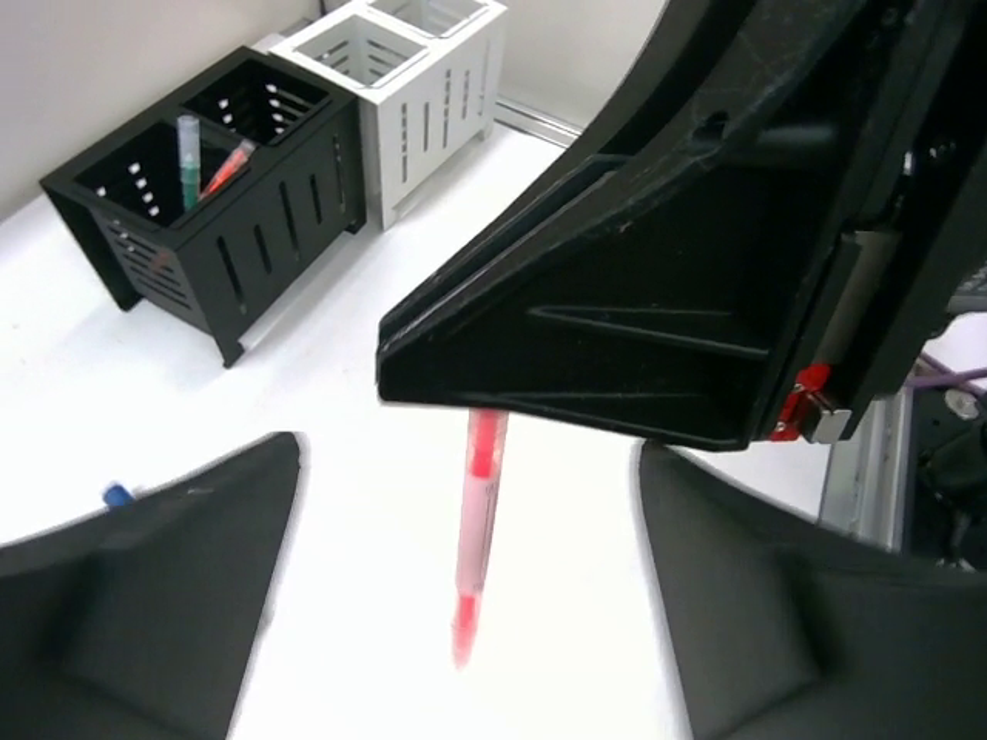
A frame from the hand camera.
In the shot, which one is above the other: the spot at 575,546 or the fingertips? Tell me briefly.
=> The fingertips appear above the spot at 575,546 in the shot.
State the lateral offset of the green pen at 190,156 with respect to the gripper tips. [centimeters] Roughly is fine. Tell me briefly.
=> Laterally, the green pen at 190,156 lies away from the gripper tips by 18 cm left.
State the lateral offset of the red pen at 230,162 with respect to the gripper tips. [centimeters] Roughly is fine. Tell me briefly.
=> Laterally, the red pen at 230,162 lies away from the gripper tips by 16 cm left.
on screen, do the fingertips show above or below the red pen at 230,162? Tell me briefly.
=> In the 2D image, the fingertips are below the red pen at 230,162.
